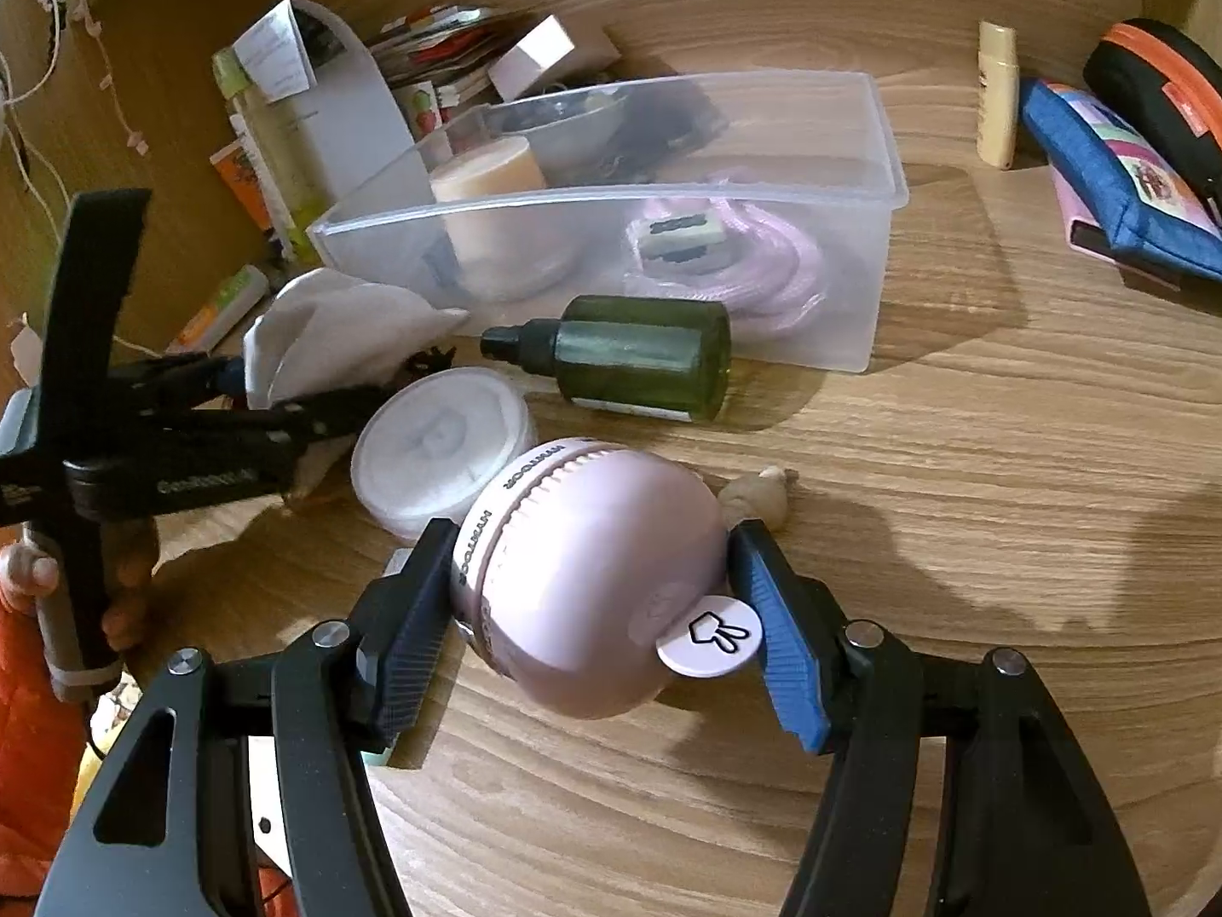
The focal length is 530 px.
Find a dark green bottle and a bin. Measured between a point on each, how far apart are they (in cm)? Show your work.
Dark green bottle: pixel (636, 361), depth ~ 16.6 cm
Bin: pixel (602, 200), depth ~ 16.1 cm
Offset across the image ~ 5.3 cm
Depth offset = 16.6 - 16.1 = 0.5 cm
Straight-line distance = sqrt(offset across the image**2 + depth offset**2) = sqrt(5.3**2 + 0.5**2) = 5.3 cm
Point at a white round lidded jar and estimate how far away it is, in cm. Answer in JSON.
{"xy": [439, 447], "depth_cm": 16.3}
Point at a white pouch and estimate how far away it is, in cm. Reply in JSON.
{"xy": [337, 328], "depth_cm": 17.9}
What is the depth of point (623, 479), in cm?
9.8
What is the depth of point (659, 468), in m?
0.104
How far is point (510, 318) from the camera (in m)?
0.231
